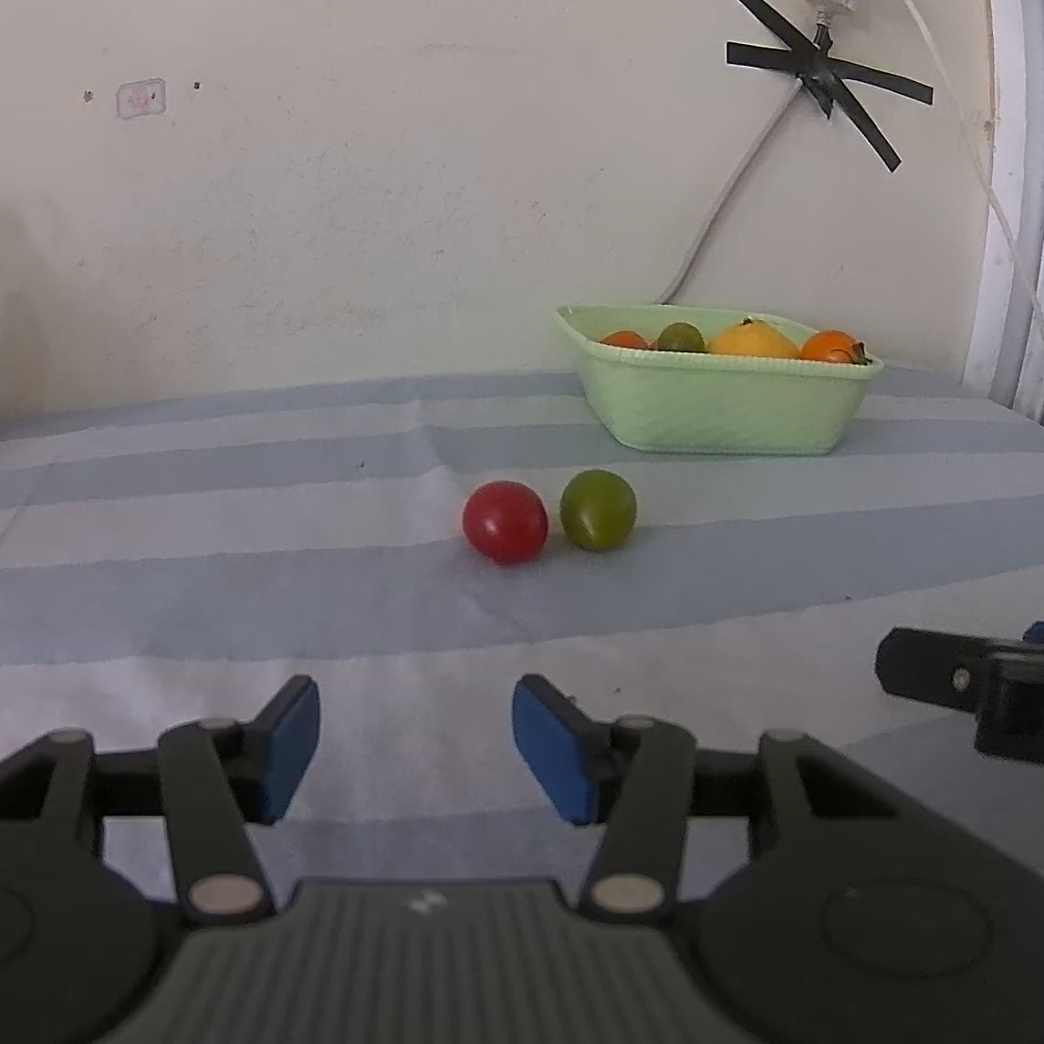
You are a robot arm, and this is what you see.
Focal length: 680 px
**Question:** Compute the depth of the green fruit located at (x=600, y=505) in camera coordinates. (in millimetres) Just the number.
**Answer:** 237

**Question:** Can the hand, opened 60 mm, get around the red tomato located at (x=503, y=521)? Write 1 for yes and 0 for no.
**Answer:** 1

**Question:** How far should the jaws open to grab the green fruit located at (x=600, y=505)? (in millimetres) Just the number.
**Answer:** 28

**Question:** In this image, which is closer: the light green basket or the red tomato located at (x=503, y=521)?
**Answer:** red tomato

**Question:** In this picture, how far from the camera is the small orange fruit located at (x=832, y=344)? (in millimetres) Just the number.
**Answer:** 289

